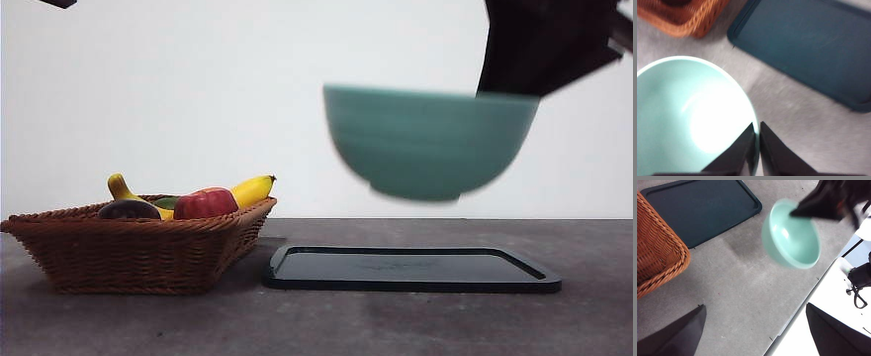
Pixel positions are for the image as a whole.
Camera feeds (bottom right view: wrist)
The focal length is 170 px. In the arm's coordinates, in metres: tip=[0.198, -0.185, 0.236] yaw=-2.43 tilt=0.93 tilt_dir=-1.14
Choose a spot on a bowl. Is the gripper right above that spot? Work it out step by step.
Bowl: pixel (792, 235)
Where the gripper would land: (716, 341)
Offset right in the picture ≈ 0.129 m
Offset up in the picture ≈ 0.209 m
Picture right, in the arm's axes = (cos(yaw), sin(yaw)) = (cos(-2.43), sin(-2.43)) = (-0.757, -0.653)
Picture up, in the arm's axes = (-sin(yaw), cos(yaw)) = (0.653, -0.757)
Move = offset right × picture right + offset up × picture up = 0.129 × (-0.757, -0.653) + 0.209 × (0.653, -0.757) = (0.039, -0.242) m
Target = tip + move = (0.198, -0.185) + (0.039, -0.242) = (0.237, -0.427) m
Length of the move = √(0.039² + (-0.242)²) = 0.245 m
Lined up (within 0.02 m)? 0.245 ≥ 0.02, so no
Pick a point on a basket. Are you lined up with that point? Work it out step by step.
Basket: pixel (655, 253)
Where the gripper would land: (716, 341)
Offset right in the picture ≈ -0.130 m
Offset up in the picture ≈ 0.143 m
Picture right, in the arm's axes = (cos(yaw), sin(yaw)) = (cos(-2.43), sin(-2.43)) = (-0.757, -0.653)
Picture up, in the arm's axes = (-sin(yaw), cos(yaw)) = (0.653, -0.757)
Move = offset right × picture right + offset up × picture up = -0.130 × (-0.757, -0.653) + 0.143 × (0.653, -0.757) = (0.192, -0.023) m
Target = tip + move = (0.198, -0.185) + (0.192, -0.023) = (0.390, -0.208) m
Length of the move = √(0.192² + (-0.023)²) = 0.193 m
Lined up (within 0.02 m)? 0.193 ≥ 0.02, so no
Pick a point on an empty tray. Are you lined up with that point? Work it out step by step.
Empty tray: pixel (698, 209)
Where the gripper would land: (716, 341)
Offset right in the picture ≈ -0.076 m
Offset up in the picture ≈ 0.282 m
Picture right, in the arm's axes = (cos(yaw), sin(yaw)) = (cos(-2.43), sin(-2.43)) = (-0.757, -0.653)
Picture up, in the arm's axes = (-sin(yaw), cos(yaw)) = (0.653, -0.757)
Move = offset right × picture right + offset up × picture up = -0.076 × (-0.757, -0.653) + 0.282 × (0.653, -0.757) = (0.242, -0.164) m
Target = tip + move = (0.198, -0.185) + (0.242, -0.164) = (0.440, -0.349) m
Length of the move = √(0.242² + (-0.164)²) = 0.292 m
Lined up (within 0.02 m)? 0.292 ≥ 0.02, so no
